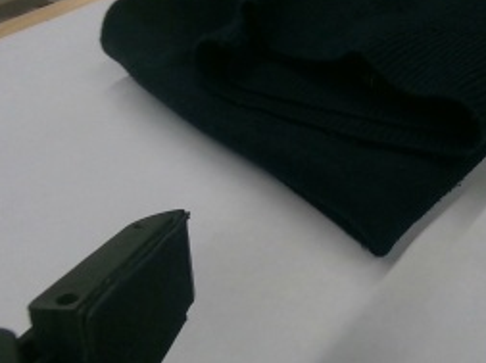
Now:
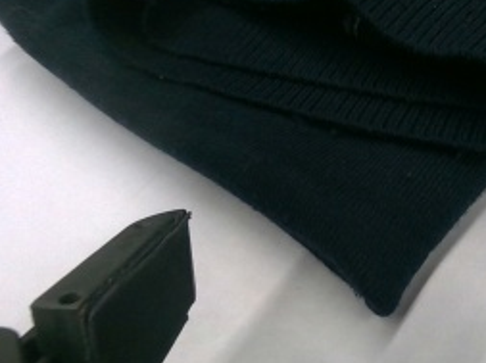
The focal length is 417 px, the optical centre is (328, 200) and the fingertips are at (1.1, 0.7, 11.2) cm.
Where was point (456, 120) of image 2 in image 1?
[434, 137]
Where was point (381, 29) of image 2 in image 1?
[388, 80]
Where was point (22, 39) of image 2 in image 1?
[137, 74]
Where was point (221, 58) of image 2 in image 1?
[279, 94]
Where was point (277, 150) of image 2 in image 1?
[314, 149]
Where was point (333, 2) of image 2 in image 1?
[358, 63]
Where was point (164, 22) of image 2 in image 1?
[243, 66]
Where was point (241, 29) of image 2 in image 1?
[292, 77]
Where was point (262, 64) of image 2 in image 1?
[306, 99]
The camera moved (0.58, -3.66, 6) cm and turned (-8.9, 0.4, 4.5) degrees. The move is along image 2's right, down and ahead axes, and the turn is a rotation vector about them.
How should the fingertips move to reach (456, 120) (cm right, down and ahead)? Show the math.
In image 1: (434, 137)
Lens distortion: small
With the camera's turn undone = (434, 137) rotated by (8.9, -0.4, -4.5) degrees = (427, 60)
Parallax in y = 60 − 120 = -60 px
Pixels from centre = 60 − 200 = -140 px
Depth = (focal length × move down − pixels from centre × move ahead) / parallax = (417 × (-3.66) − (-140) × 6) / (-60) = (-1526.22 − (-840)) / (-60) = -686.22 / (-60) = 11.4 cm
Right of the camera = (x − centre x) × depth / focal length = (456 − 328) × 11.4 / 417 = 3.5 cm
Down from the camera = (y − centre y) × depth / focal length = (120 − 200) × 11.4 / 417 = -2.2 cm
From the fingertips = (right, down, depth) − fingertips = (3.5, -2.2, 11.4) − (1.1, 0.7, 11.2) = (2.4, -2.9, 0.2) cm
Between the fingers? no
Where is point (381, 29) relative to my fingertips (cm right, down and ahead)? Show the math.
In image 1: (388, 80)
Lens distortion: small
With the camera's turn undone = (388, 80) rotated by (8.9, -0.4, -4.5) degrees = (376, 2)
Parallax in y = 2 − 29 = -27 px
Pixels from centre = 2 − 200 = -198 px
Depth = (focal length × move down − pixels from centre × move ahead) / parallax = (417 × (-3.66) − (-198) × 6) / (-27) = (-1526.22 − (-1188)) / (-27) = -338.22 / (-27) = 12.5 cm
Right of the camera = (x − centre x) × depth / focal length = (381 − 328) × 12.5 / 417 = 1.6 cm
Down from the camera = (y − centre y) × depth / focal length = (29 − 200) × 12.5 / 417 = -5.1 cm
From the fingertips = (right, down, depth) − fingertips = (1.6, -5.1, 12.5) − (1.1, 0.7, 11.2) = (0.5, -5.8, 1.3) cm
Between the fingers? no
